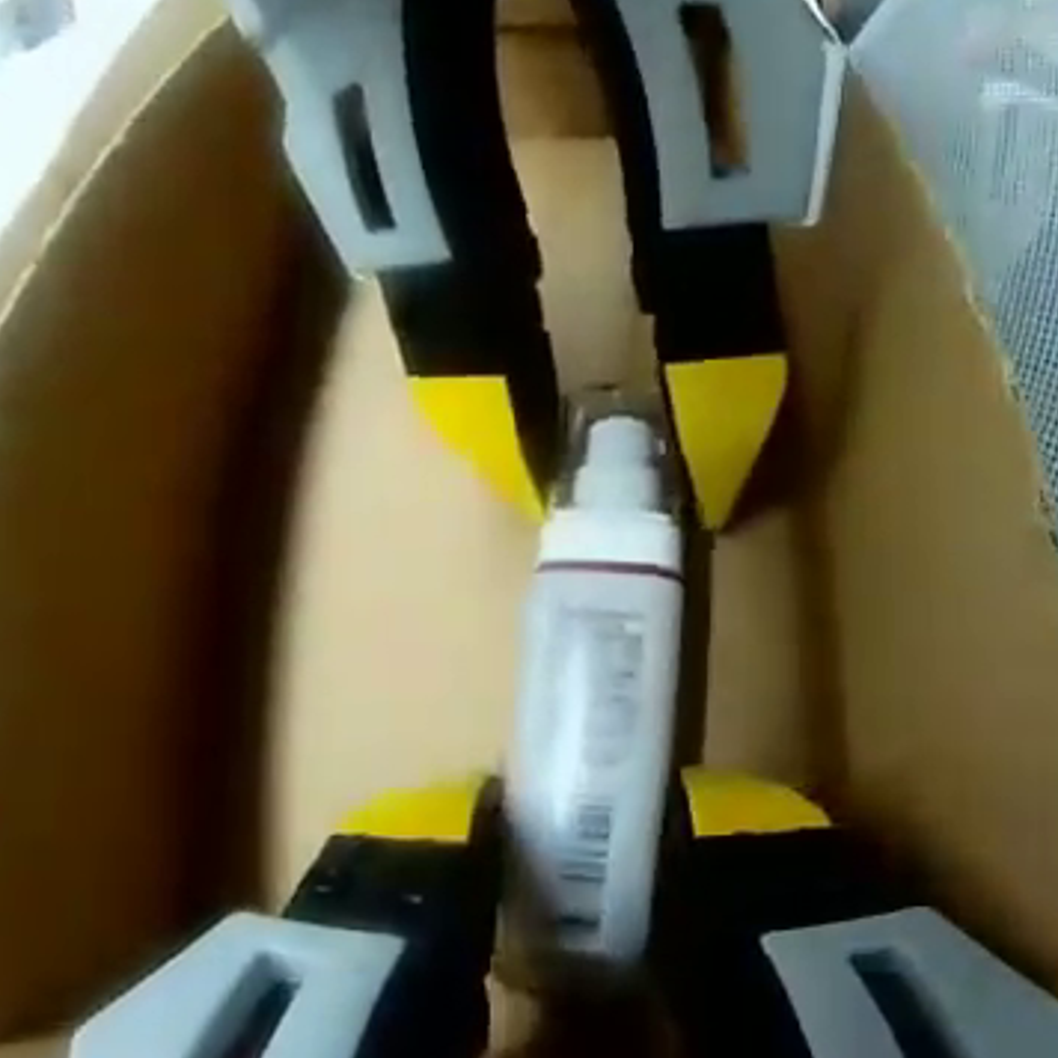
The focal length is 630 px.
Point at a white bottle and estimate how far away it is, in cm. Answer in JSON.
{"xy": [583, 797], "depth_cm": 9.7}
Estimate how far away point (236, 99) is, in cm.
13.4
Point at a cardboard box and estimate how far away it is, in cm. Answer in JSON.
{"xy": [209, 607], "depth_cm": 13.4}
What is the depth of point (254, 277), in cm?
15.5
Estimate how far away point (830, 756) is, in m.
0.114
